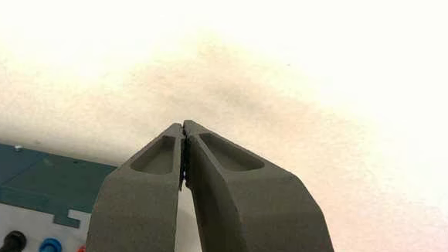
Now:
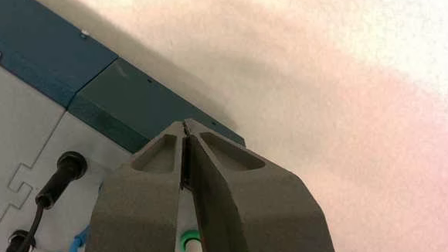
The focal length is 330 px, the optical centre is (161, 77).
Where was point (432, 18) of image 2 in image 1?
[326, 182]
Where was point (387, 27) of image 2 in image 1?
hidden
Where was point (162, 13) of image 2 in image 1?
hidden
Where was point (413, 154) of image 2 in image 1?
out of view
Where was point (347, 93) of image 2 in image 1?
hidden
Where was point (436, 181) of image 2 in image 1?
out of view
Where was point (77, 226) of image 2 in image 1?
out of view
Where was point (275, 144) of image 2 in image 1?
out of view
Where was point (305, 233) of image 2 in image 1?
on the gripper
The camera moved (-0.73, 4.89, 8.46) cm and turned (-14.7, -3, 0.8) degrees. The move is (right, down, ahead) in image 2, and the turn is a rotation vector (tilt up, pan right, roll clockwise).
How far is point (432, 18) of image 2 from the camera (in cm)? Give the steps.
Same point in image 1: (326, 182)
Lens distortion: too large to triangulate
Depth ≈ 19.1 cm
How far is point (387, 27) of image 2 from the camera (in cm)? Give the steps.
Same point in image 1: hidden, so can't triangulate
Depth ≈ 19.6 cm
